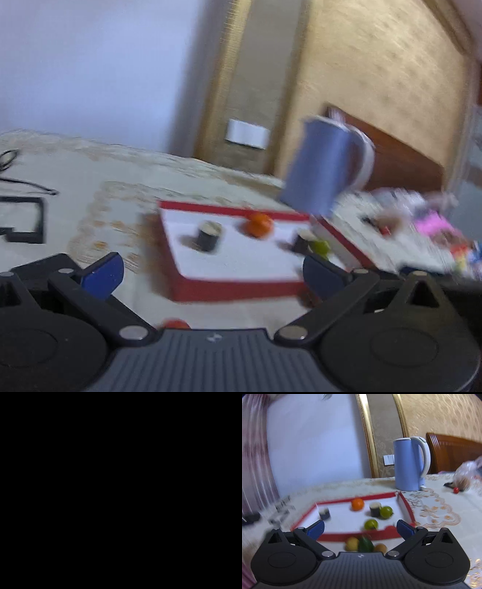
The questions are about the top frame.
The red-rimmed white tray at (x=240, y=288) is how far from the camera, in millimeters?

272 mm.

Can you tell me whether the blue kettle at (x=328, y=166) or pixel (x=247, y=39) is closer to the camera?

The blue kettle at (x=328, y=166).

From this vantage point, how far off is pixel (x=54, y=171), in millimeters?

454 mm.

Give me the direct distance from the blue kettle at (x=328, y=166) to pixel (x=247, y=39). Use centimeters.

69.5 cm.

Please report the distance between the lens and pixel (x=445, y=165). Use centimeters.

227.0 cm.

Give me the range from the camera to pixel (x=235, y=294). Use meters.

0.275 m.

